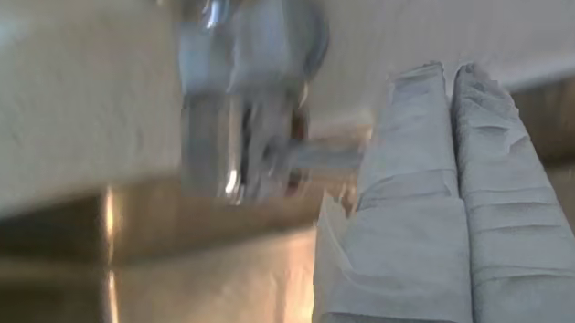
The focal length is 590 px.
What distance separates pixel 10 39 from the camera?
0.332 meters

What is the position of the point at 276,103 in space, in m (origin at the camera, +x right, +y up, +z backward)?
(-0.003, 0.020, -0.206)

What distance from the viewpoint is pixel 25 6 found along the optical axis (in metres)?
0.311

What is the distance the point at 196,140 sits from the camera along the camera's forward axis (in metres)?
0.213

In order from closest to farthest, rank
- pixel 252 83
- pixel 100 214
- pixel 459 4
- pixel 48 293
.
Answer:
pixel 252 83 → pixel 459 4 → pixel 100 214 → pixel 48 293

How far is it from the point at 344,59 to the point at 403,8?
0.038m

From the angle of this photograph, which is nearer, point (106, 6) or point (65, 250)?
point (106, 6)

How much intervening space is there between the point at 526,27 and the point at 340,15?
89mm

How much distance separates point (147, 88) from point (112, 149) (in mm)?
34

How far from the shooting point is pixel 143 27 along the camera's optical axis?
311mm

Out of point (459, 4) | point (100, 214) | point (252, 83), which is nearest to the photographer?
point (252, 83)

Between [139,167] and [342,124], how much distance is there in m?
0.101

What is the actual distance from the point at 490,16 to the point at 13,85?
0.244m

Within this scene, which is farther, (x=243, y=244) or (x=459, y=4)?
(x=243, y=244)

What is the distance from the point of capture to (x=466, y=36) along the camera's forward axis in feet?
0.875

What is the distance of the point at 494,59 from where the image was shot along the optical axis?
0.263 metres

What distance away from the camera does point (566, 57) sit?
0.254 m

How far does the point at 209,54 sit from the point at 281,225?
0.969ft

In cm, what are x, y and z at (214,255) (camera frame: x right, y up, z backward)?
(-5.8, -7.8, -52.1)

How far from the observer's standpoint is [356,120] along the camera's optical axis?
0.927 feet

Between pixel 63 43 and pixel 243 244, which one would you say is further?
pixel 243 244

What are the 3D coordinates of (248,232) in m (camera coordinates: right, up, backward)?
(-0.029, -0.056, -0.488)

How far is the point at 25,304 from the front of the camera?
45.1cm
